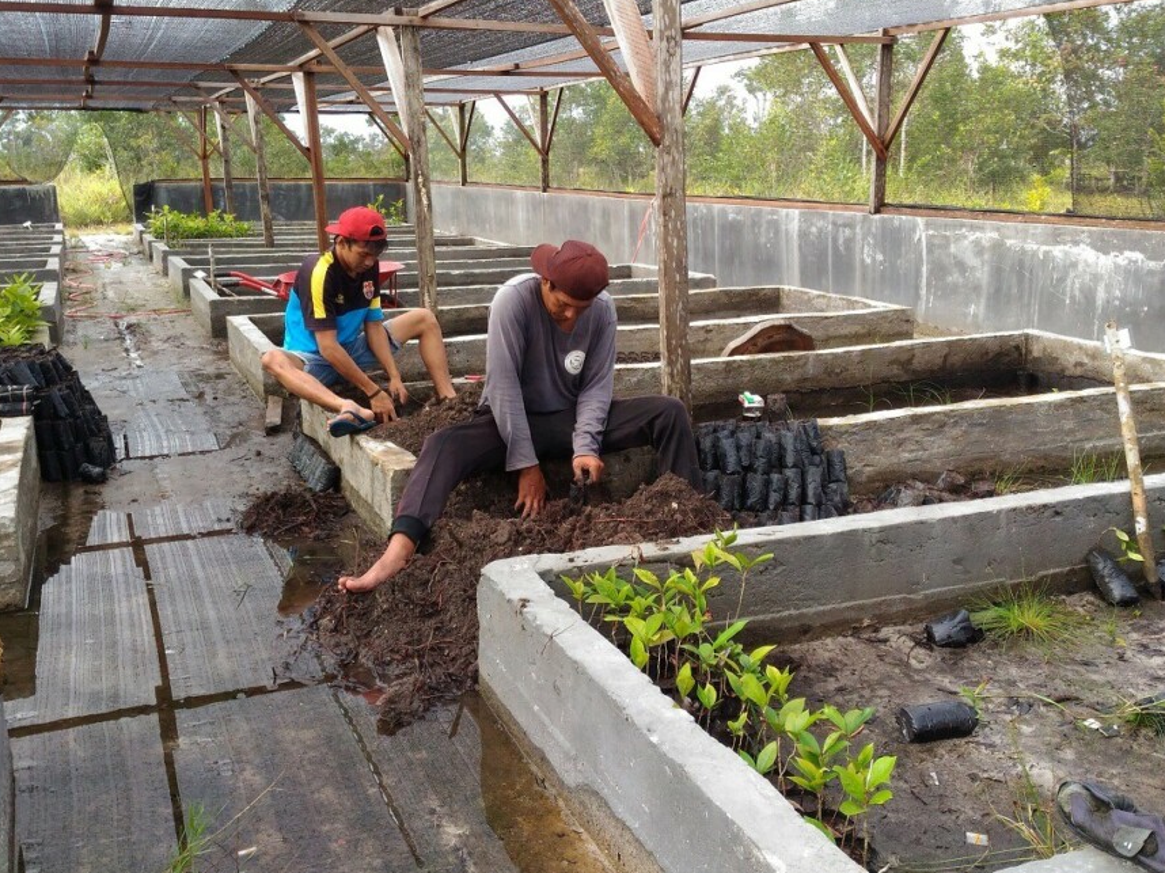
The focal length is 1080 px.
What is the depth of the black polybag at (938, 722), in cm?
305.9
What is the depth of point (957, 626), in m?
3.609
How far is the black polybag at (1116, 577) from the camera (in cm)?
391.8
